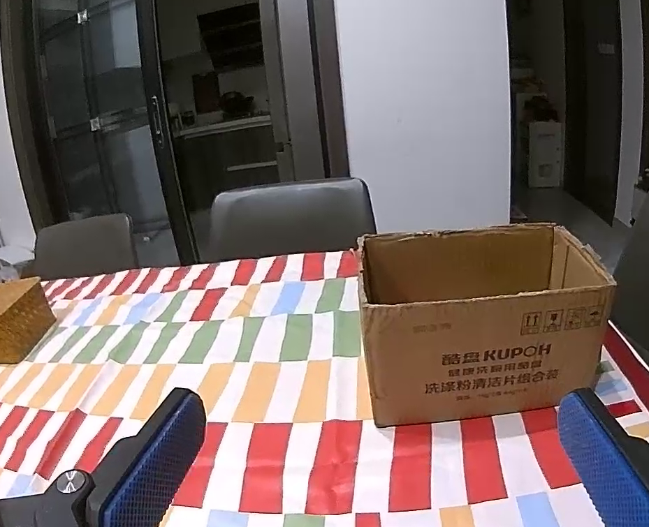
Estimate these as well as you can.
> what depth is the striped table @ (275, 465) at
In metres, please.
0.383
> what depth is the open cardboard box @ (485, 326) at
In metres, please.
0.338
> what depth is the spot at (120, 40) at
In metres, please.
1.477
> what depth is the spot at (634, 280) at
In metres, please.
0.749
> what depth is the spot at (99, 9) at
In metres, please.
1.419
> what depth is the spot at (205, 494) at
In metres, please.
0.356
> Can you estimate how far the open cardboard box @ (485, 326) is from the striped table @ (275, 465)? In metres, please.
0.238
